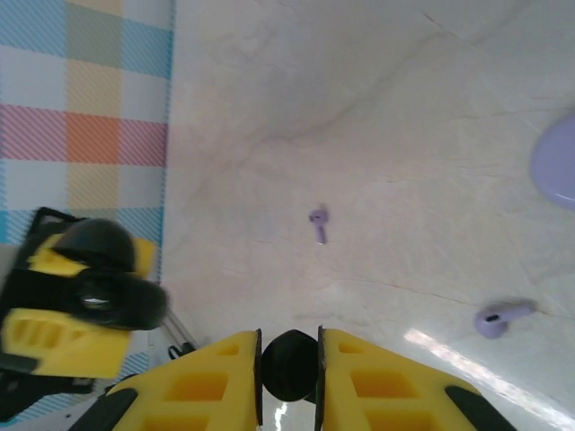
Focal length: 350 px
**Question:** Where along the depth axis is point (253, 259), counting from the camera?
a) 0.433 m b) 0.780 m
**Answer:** a) 0.433 m

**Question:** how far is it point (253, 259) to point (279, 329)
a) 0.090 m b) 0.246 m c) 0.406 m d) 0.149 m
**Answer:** a) 0.090 m

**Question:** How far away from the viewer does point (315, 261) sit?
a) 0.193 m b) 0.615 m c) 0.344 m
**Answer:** c) 0.344 m

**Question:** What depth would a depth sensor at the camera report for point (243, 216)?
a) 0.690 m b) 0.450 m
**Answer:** b) 0.450 m

